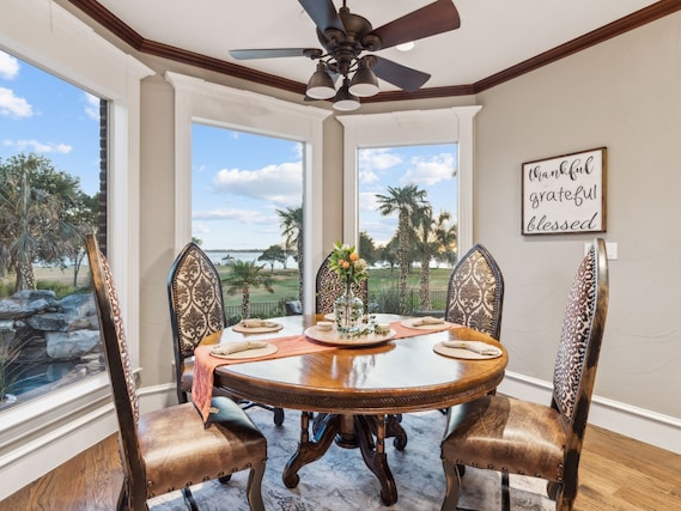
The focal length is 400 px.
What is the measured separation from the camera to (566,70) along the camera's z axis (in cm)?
299

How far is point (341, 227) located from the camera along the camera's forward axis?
3862 mm

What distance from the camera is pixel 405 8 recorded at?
2425 millimetres

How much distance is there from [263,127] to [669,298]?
3185mm

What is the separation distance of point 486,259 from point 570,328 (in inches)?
42.2

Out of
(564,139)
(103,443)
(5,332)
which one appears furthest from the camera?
(564,139)

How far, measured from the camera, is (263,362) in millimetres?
1612

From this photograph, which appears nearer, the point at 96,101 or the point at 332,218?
the point at 96,101

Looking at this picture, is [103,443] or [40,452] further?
[103,443]

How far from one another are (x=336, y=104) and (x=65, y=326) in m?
2.13

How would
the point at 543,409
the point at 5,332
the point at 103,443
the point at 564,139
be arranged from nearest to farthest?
the point at 543,409 < the point at 5,332 < the point at 103,443 < the point at 564,139

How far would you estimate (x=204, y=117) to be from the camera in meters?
3.14

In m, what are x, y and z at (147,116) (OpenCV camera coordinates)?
(-1.42, -1.02, 2.90)

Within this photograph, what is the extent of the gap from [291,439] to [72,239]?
6.14ft

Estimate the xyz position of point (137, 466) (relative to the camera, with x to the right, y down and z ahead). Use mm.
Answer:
(-680, 703, 1311)

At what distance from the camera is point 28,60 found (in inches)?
84.4

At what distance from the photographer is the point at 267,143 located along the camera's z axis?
11.8 feet

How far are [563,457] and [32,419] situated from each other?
250 centimetres

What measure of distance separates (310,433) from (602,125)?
291 centimetres

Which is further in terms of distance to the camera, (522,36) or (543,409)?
(522,36)

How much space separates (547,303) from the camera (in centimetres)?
316

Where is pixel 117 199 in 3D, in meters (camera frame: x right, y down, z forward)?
(-1.56, -0.39, 2.74)

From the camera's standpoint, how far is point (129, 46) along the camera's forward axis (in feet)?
9.11
